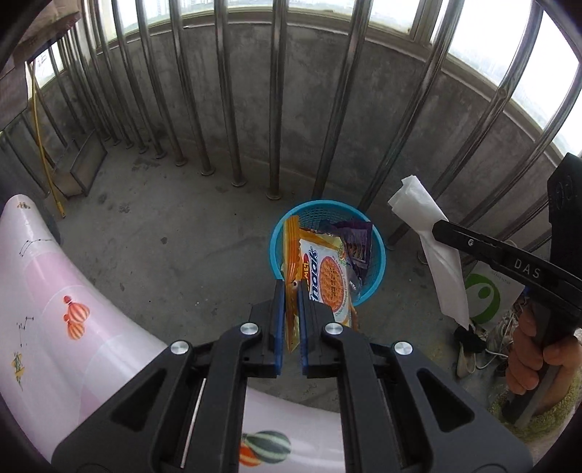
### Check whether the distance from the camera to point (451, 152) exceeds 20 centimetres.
yes

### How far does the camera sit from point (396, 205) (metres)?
Roughly 0.167 metres.

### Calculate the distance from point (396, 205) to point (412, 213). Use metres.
Around 0.015 metres.

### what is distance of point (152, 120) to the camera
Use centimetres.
About 76.6 centimetres from the camera.

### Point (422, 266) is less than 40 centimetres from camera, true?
no

